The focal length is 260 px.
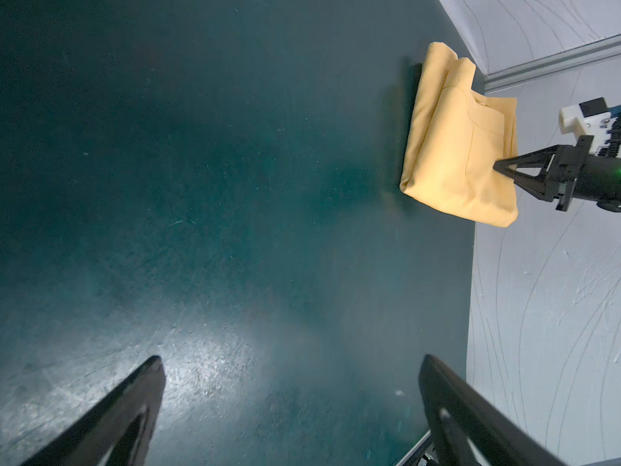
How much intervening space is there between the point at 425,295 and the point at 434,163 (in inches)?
8.40

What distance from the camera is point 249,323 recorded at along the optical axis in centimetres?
21.8

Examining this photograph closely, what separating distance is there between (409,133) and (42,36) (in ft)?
1.286

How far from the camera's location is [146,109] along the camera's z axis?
0.502ft

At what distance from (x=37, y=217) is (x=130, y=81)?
0.286ft

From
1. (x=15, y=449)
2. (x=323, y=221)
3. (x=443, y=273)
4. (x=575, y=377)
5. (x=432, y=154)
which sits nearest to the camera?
(x=15, y=449)

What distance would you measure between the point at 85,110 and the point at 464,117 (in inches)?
17.19

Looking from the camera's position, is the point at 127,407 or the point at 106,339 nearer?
the point at 127,407

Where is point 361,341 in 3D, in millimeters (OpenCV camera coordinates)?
(63, 127, 338)

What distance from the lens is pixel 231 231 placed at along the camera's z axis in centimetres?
20.0

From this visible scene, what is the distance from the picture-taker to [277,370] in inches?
9.54

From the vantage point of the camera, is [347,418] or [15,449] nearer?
[15,449]

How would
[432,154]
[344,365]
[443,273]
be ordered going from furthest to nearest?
1. [443,273]
2. [432,154]
3. [344,365]

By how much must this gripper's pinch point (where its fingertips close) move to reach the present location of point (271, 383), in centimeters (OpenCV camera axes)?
(-2.8, 7.9, 14.3)

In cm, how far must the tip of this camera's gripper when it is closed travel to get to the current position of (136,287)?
11.9

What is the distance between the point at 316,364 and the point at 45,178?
0.263 metres

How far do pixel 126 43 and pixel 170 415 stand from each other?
0.740 ft

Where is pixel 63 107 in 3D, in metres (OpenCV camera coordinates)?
(-0.131, -0.062, 0.126)

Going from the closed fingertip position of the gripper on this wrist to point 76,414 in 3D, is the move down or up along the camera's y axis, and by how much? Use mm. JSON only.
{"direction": "down", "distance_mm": 47}

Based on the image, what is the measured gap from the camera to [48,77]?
121mm

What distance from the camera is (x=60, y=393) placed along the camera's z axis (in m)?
0.133

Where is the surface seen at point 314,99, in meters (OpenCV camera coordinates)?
(0.003, -0.123, 0.255)

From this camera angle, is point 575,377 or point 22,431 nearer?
point 22,431

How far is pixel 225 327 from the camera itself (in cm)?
20.2

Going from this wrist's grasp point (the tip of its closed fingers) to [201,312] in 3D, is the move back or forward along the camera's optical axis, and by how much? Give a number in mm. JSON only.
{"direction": "forward", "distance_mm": 92}

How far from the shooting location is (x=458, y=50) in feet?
1.692

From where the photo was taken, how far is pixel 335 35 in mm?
270
